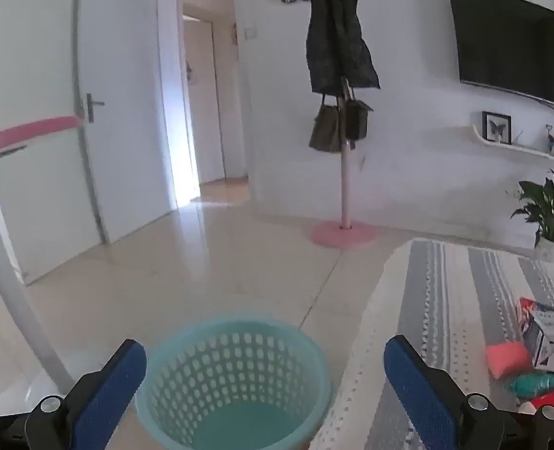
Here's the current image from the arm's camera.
### How much extra depth does pixel (34, 206) have over pixel (275, 399)? Answer in a sentence.
My estimate is 0.82 m.

### How much extra depth does pixel (219, 211) have over pixel (290, 257)? Answer in a sentence.
My estimate is 0.81 m.

### How much extra depth does pixel (503, 213) have over pixel (329, 45)? Answer in a sentence.
My estimate is 0.25 m.

### Could you estimate how far pixel (267, 200) is from the camera? Tell me briefly.
Close to 2.05 m.

### How far does pixel (503, 213) sit from pixel (267, 200)? Answer in a sentence.
I get 1.55 m.

